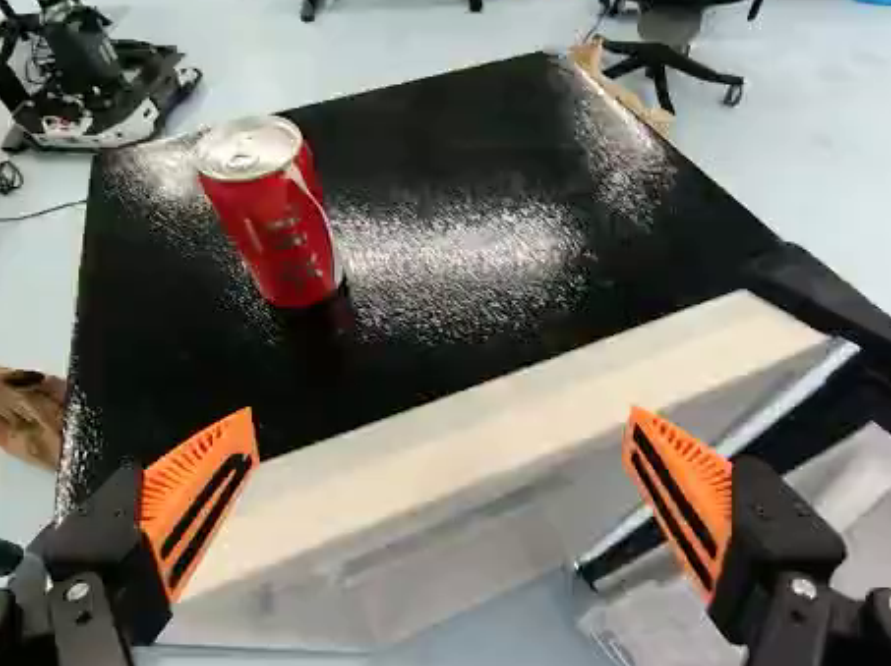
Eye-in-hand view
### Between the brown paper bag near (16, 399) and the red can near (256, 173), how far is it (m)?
0.974 metres

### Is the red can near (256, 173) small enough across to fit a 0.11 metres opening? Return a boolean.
true

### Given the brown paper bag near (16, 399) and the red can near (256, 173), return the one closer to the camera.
the red can

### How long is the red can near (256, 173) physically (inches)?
4.5 inches

